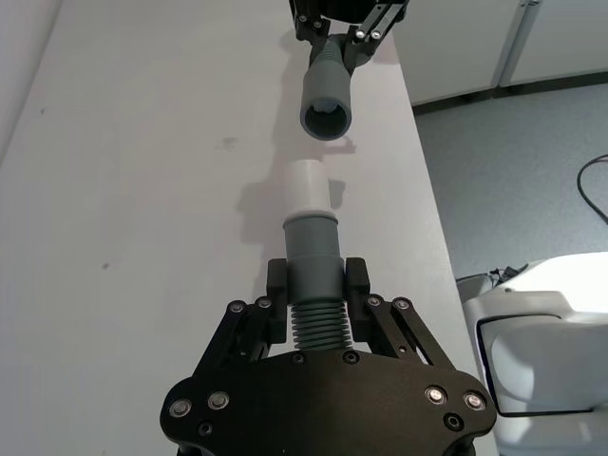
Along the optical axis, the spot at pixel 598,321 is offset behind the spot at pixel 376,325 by forty-five centimetres.
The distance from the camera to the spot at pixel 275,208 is thirty-two centimetres.
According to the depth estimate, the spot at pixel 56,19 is fifty-one centimetres from the camera.
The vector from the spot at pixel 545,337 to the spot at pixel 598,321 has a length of twelve centimetres.
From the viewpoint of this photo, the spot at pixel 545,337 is fifty-four centimetres away.
